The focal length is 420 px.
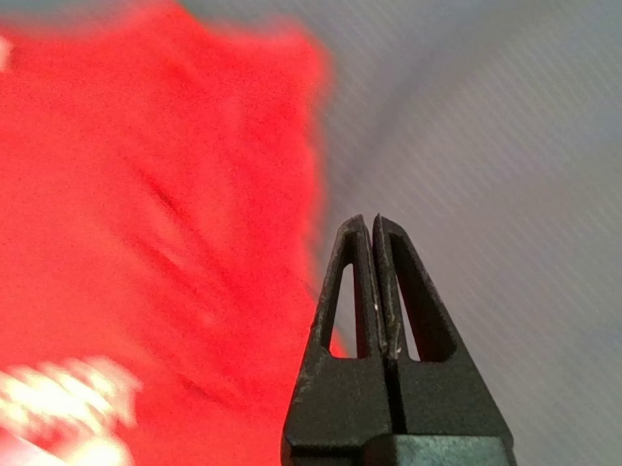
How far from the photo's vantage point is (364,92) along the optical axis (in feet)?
0.826

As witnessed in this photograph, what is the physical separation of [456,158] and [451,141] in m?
0.011

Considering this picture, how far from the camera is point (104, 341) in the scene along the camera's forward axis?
217 mm

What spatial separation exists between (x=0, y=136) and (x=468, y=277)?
0.268 meters

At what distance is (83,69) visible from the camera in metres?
0.232

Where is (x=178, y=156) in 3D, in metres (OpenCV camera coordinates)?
(-0.071, -0.041, 0.229)

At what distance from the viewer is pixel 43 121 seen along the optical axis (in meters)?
0.226

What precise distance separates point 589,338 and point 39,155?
0.330 meters

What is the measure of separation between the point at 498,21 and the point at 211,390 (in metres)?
0.277

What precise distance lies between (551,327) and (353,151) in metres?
0.162

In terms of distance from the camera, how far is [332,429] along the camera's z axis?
71 mm

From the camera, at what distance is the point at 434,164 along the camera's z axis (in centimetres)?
25.2

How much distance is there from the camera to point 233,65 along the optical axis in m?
0.235

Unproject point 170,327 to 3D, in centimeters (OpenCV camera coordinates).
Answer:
(-7.2, 4.8, 21.8)

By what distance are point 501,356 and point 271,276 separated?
0.147 m

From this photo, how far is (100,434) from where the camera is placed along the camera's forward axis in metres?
0.213

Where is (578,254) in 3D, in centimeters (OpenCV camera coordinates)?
(16.7, 1.3, 25.0)

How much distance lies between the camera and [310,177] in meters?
0.239
